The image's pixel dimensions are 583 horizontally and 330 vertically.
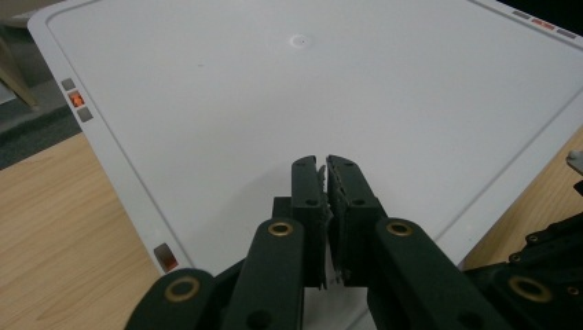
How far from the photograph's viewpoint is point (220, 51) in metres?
0.165

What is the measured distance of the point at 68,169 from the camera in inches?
12.79

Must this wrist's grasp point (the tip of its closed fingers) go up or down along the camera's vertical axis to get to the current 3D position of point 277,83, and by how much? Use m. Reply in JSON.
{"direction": "up", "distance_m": 0.049}

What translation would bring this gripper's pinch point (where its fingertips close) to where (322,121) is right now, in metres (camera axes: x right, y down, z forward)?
(0.004, -0.027, 0.022)

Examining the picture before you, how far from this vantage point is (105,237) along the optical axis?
0.280 metres

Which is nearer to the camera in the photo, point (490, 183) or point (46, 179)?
point (490, 183)

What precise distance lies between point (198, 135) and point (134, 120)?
0.106ft

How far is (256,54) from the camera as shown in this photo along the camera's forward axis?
6.43 inches

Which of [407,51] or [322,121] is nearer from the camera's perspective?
[322,121]

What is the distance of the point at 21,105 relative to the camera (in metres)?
1.245

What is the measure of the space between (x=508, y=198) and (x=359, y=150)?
5.7 centimetres

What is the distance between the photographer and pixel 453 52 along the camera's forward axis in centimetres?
16.4

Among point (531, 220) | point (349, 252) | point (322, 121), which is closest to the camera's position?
point (349, 252)

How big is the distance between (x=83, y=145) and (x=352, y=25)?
33.1 centimetres

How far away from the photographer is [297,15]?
18.6cm

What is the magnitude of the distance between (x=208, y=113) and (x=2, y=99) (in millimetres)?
1533

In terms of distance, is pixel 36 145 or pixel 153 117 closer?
pixel 153 117

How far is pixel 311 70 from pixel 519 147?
10.1 cm

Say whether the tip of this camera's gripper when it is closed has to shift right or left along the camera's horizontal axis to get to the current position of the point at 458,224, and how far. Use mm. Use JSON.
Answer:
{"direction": "right", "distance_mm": 49}

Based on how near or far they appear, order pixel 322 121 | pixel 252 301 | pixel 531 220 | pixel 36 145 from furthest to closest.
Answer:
pixel 36 145 → pixel 531 220 → pixel 322 121 → pixel 252 301

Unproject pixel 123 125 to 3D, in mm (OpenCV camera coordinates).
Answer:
(-75, -18, 133)

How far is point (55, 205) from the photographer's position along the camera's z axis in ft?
0.984

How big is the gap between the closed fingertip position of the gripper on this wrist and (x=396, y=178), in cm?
3.2

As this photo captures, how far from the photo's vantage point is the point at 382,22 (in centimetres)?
18.2

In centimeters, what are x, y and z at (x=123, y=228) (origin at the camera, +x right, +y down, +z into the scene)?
(-16.2, 6.1, 28.5)

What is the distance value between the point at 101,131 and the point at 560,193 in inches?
16.04

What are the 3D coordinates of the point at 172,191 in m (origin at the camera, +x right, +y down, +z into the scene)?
(-0.046, 0.010, 0.114)
